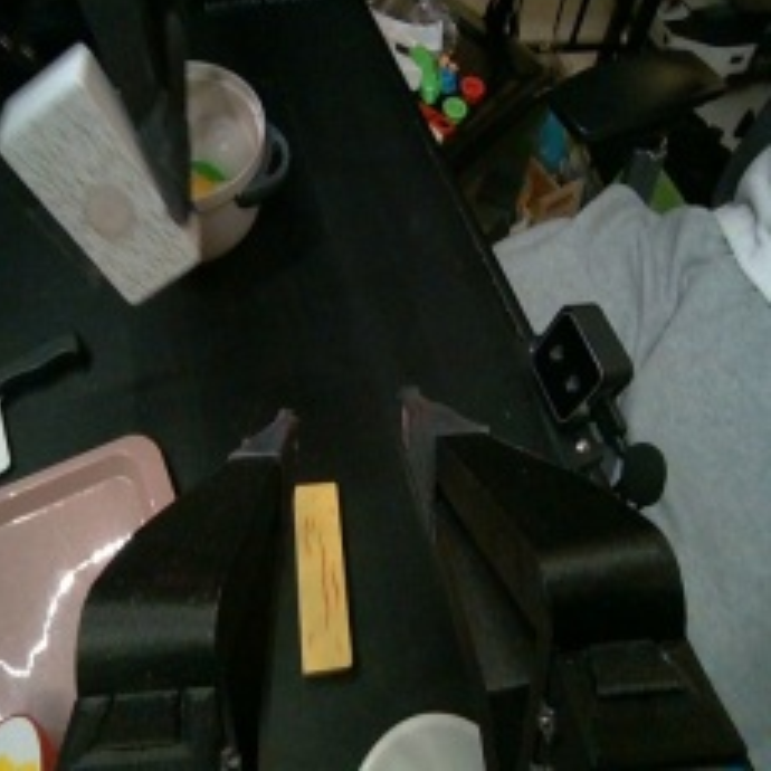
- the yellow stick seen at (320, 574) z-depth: 11.2 inches
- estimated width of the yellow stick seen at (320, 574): 1.1 inches
